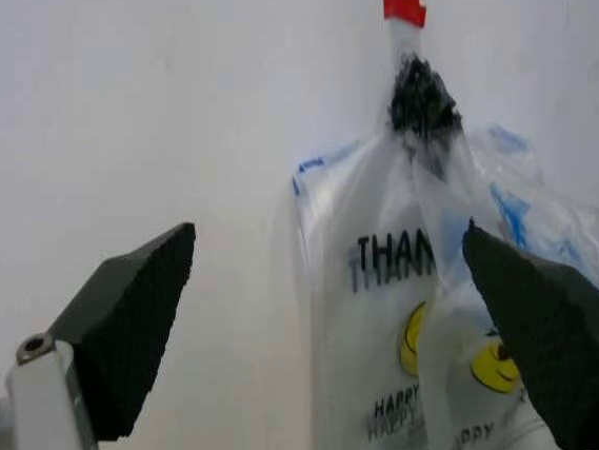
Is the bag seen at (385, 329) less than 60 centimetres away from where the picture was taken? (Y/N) Y
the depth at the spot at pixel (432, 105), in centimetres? 39.4 centimetres
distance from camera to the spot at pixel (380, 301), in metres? 0.393 metres
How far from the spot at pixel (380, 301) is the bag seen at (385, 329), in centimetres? 2.6 centimetres
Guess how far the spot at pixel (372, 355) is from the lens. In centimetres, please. 39.0 centimetres
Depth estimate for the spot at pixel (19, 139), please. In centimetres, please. 32.9 centimetres
